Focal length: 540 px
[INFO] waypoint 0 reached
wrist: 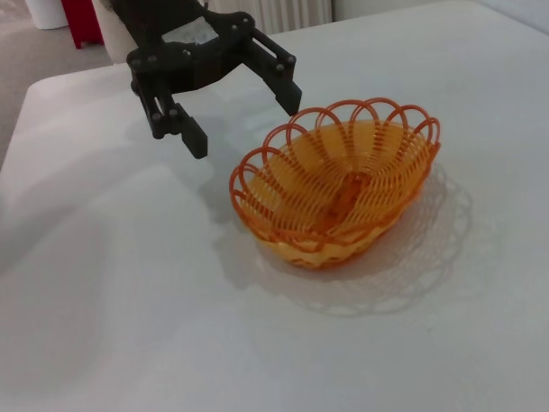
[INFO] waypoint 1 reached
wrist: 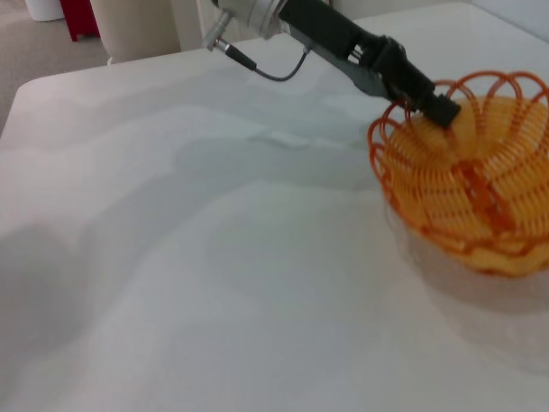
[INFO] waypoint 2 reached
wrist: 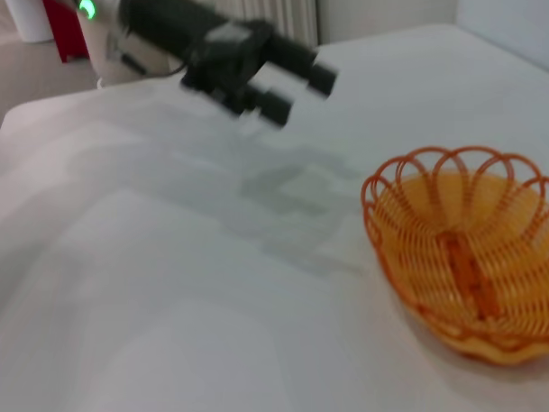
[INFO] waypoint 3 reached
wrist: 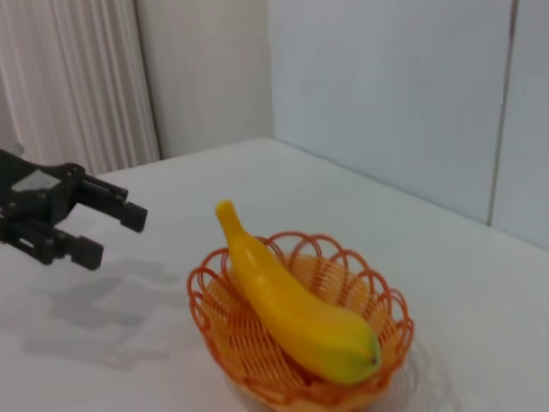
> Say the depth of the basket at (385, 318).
340 millimetres from the camera.
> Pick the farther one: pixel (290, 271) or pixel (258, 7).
Pixel (258, 7), I'd say.
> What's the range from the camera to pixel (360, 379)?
Maybe 279 millimetres.
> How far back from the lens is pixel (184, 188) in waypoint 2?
Looks like 482 millimetres.
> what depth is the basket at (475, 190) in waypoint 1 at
Somewhere near 377 millimetres.
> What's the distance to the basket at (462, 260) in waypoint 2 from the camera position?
Close to 359 millimetres.
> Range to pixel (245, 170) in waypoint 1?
463 millimetres, roughly.
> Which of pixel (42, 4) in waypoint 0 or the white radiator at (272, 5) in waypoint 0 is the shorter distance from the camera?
The closer one is the white radiator at (272, 5) in waypoint 0.
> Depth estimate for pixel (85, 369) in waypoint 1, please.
About 311 millimetres.
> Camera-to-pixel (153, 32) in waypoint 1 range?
Roughly 1749 millimetres from the viewpoint.
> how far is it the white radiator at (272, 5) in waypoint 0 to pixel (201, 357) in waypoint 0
Around 1616 millimetres, point to point.
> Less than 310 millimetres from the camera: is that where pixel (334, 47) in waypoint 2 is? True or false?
False
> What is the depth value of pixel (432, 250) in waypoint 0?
I'd say 354 millimetres.
